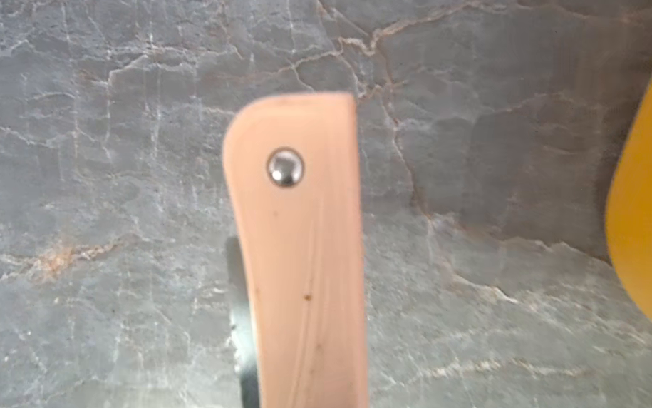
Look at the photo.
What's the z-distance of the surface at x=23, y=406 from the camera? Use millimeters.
192
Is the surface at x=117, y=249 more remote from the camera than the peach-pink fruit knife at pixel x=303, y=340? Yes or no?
yes
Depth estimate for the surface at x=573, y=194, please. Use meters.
0.176
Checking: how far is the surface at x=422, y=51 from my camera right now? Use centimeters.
18.1
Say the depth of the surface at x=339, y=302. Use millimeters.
80
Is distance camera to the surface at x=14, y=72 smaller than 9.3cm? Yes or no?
no
